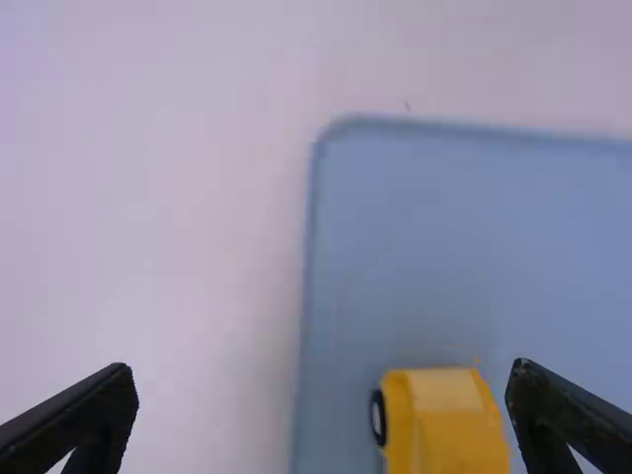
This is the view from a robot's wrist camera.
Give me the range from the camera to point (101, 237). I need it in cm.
23.1

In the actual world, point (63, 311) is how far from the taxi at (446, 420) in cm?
21.3

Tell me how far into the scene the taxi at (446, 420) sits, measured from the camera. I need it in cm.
16.7

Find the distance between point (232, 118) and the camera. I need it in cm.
25.2

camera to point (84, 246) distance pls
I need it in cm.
22.9

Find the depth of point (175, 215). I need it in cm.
23.6

